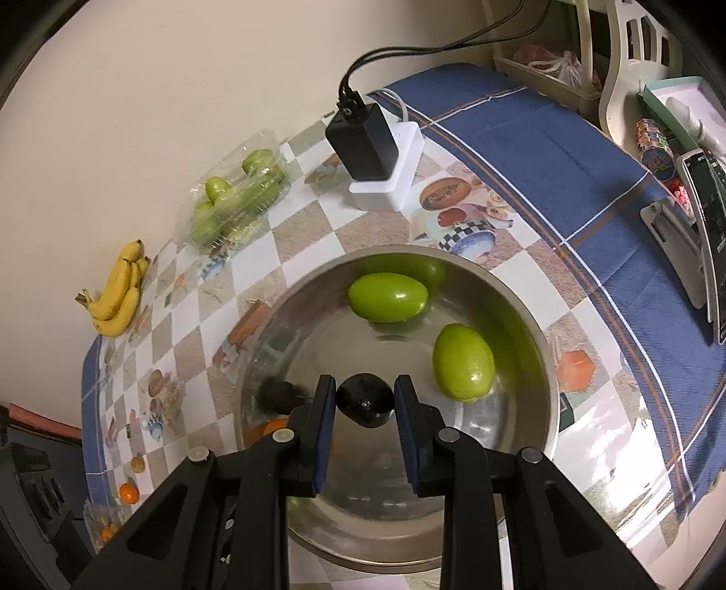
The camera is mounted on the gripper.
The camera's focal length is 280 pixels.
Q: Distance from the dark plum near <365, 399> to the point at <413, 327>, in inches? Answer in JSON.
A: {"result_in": 3.9}
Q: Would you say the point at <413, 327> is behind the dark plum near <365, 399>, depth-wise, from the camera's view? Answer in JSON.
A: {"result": true}
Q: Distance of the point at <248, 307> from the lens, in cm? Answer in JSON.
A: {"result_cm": 28.3}
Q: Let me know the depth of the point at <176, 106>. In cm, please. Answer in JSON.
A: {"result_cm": 26.9}
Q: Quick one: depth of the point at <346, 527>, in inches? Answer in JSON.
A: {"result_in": 6.5}
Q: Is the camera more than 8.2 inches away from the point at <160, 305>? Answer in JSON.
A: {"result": true}
